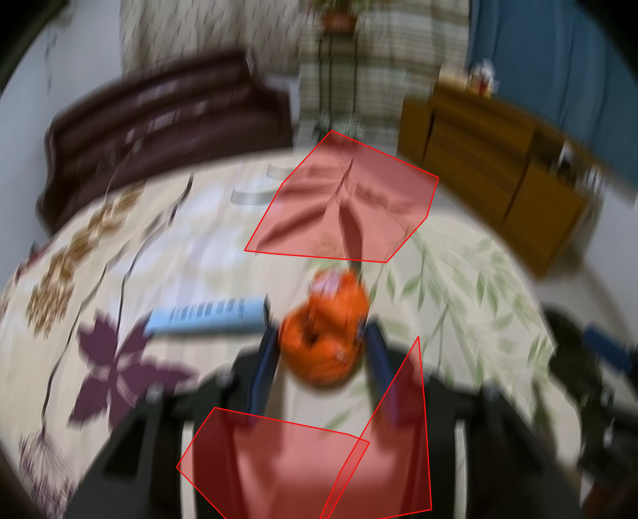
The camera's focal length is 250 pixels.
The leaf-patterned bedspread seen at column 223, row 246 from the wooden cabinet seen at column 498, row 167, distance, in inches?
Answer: Just about 51.4in.
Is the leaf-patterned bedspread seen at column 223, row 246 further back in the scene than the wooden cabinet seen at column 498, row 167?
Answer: no
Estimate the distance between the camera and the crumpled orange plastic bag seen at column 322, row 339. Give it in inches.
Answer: Looks like 4.2in.
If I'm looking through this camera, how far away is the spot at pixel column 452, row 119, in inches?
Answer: 41.7in or so.
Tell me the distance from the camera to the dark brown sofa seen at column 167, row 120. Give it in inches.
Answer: About 50.8in from the camera.
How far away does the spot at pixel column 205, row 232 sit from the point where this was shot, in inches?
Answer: Looks like 8.2in.
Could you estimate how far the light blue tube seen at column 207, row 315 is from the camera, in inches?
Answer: About 5.2in from the camera.
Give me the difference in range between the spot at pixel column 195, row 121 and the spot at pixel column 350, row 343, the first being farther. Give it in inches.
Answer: 51.6in more distance.
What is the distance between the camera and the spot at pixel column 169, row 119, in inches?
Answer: Roughly 51.1in from the viewpoint.
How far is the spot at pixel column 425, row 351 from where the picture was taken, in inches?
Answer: The camera is 5.2in from the spot at pixel column 425, row 351.
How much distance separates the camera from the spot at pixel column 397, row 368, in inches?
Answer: I'd estimate 3.1in.
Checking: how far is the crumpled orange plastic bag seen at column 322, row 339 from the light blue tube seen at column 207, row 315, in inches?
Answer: Around 2.9in.
